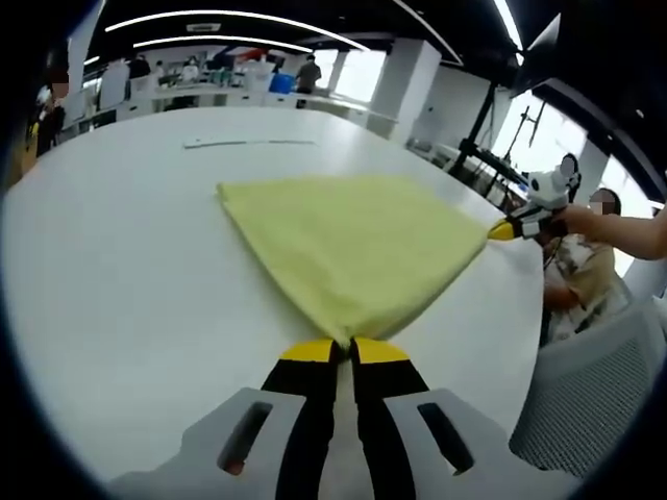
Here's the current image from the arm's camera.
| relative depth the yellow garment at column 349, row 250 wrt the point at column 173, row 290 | 77 millimeters. |
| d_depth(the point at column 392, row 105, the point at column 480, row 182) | 1741 millimeters. |
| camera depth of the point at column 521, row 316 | 199 millimeters. |
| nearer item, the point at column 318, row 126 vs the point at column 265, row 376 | The point at column 265, row 376. |
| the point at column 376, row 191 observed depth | 326 millimeters. |
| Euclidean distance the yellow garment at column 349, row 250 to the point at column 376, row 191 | 163 millimeters. |
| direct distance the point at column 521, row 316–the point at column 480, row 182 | 2072 millimeters. |
